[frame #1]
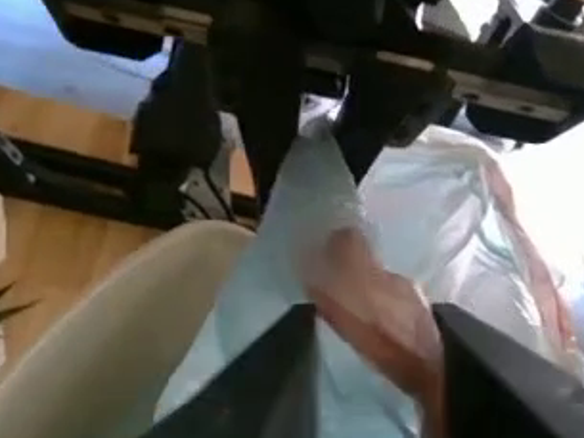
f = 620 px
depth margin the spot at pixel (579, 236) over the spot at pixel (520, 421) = 105.8 inches
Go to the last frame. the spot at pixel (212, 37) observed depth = 7.3 inches
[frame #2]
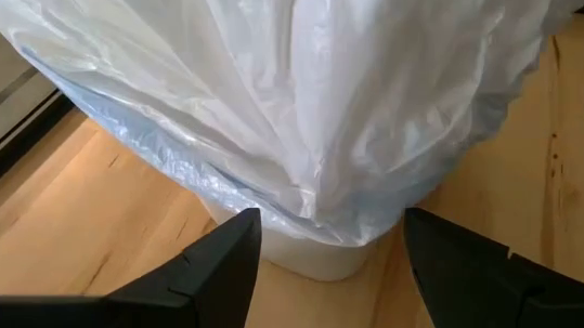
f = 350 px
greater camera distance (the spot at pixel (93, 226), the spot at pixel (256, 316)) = The spot at pixel (93, 226)
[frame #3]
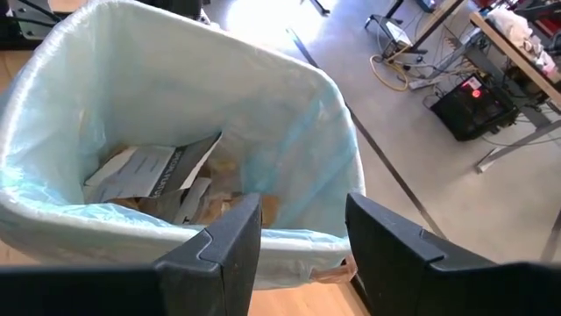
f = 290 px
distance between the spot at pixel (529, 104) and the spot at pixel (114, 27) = 123.9 inches
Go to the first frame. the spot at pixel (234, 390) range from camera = 2.8 inches
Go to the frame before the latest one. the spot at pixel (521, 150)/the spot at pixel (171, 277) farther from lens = The spot at pixel (521, 150)
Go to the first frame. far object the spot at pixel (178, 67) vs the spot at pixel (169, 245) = The spot at pixel (178, 67)
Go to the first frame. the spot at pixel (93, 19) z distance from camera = 8.1 inches
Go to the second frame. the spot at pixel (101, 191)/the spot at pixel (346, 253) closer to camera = The spot at pixel (346, 253)
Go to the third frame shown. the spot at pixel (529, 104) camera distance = 94.1 inches
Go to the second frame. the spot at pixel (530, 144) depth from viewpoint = 12.6 inches
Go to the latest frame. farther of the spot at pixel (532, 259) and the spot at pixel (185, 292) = The spot at pixel (532, 259)
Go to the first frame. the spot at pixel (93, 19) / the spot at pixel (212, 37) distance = 1.9 inches
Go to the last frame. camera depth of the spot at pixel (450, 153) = 100.4 inches
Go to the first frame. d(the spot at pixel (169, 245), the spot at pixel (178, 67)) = 13.6 inches
